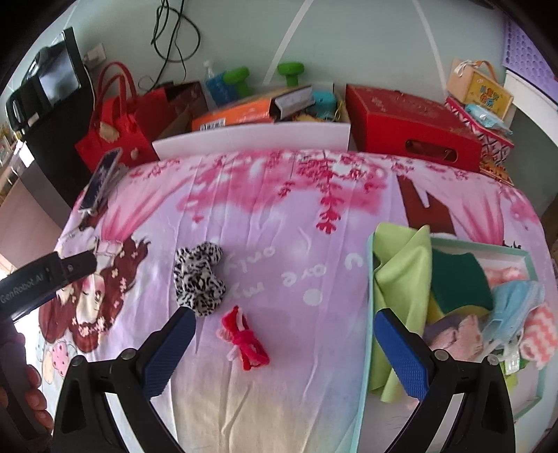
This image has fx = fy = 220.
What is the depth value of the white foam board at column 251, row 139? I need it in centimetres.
The depth is 35.9 cm.
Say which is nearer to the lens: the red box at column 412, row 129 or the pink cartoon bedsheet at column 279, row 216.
The pink cartoon bedsheet is in front.
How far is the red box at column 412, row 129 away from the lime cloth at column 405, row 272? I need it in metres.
Close to 0.354 m.
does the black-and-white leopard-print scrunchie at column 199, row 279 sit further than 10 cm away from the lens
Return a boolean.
True
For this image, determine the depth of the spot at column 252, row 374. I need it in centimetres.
I'd say 17.0 cm.
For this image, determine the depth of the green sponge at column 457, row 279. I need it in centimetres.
Close to 15.4 cm.
